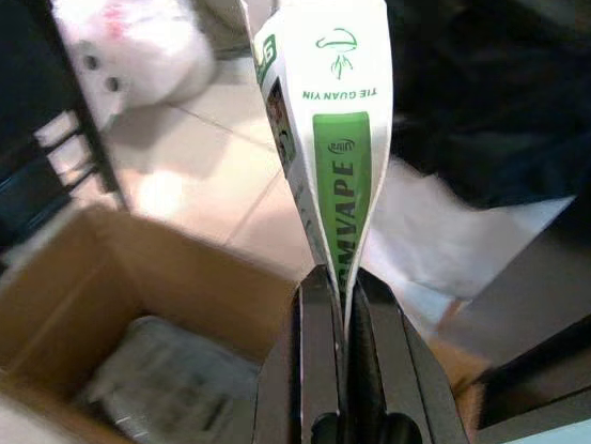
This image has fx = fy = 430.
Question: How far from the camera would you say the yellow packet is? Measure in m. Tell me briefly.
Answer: This image doesn't seem to have a yellow packet in it.

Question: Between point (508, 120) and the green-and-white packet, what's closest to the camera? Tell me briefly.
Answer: The green-and-white packet, I think.

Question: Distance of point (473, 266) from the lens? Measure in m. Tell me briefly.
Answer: 0.566 meters from the camera.

